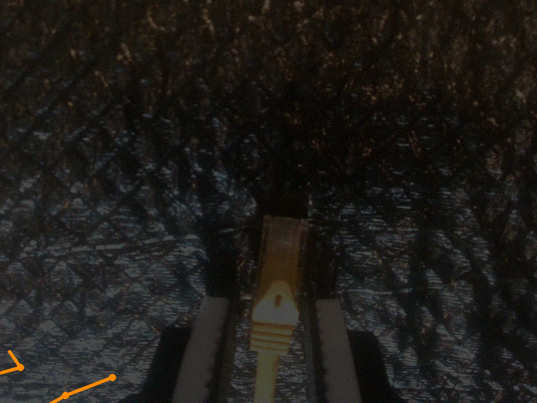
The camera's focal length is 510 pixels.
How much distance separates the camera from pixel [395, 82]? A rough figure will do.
12 centimeters
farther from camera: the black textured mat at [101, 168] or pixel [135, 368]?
pixel [135, 368]
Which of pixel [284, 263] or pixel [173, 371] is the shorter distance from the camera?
pixel [173, 371]
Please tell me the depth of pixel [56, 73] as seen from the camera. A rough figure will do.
12 centimeters
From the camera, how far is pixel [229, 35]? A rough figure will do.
12 centimeters
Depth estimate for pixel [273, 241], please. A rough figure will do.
13 centimeters
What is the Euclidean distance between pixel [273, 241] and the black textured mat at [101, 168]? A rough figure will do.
5 centimeters
